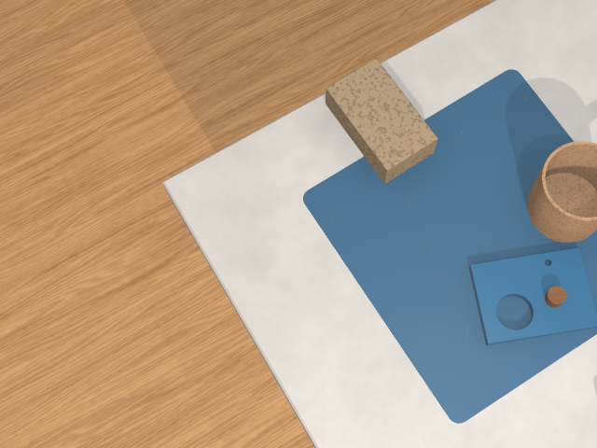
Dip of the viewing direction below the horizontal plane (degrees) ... 72
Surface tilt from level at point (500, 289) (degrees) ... 0
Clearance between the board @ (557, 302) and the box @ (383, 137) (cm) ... 11.2
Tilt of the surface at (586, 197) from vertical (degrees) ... 90
